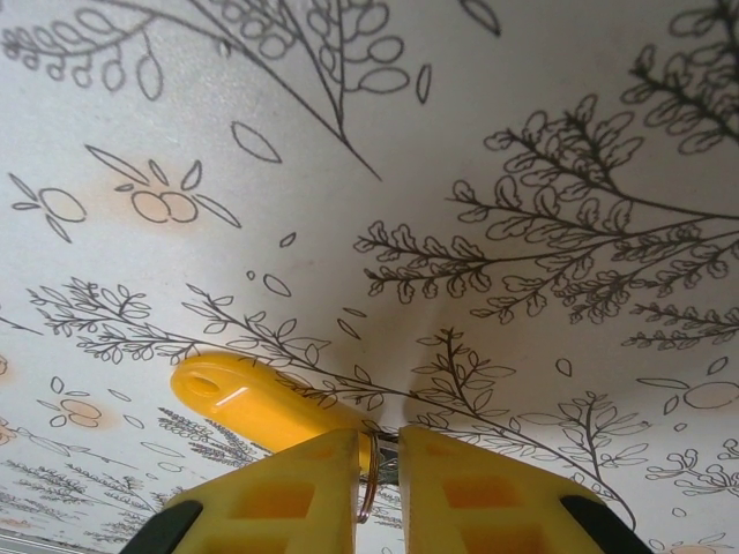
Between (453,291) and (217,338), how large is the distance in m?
0.04

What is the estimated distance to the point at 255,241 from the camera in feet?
0.21

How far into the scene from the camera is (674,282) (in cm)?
6.1

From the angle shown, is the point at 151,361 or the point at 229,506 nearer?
the point at 229,506

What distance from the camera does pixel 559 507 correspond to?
0.06 meters

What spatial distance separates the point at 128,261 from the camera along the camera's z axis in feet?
0.22

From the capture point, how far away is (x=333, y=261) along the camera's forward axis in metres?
0.06

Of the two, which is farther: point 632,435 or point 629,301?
point 632,435

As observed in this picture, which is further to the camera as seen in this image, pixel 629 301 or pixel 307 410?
pixel 307 410

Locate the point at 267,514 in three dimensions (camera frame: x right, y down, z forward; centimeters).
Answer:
(-1.7, 3.8, 7.1)

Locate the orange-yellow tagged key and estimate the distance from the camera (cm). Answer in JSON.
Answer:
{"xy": [249, 410], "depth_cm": 9.0}

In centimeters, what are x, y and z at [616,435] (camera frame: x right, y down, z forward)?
(5.0, 3.3, 9.2)

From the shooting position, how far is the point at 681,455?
96mm

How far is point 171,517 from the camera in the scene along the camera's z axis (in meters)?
0.06

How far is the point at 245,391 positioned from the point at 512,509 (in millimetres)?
51

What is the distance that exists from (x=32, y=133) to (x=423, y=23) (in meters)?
0.05

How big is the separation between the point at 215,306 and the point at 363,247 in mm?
28

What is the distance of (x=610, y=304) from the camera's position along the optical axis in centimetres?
6.5
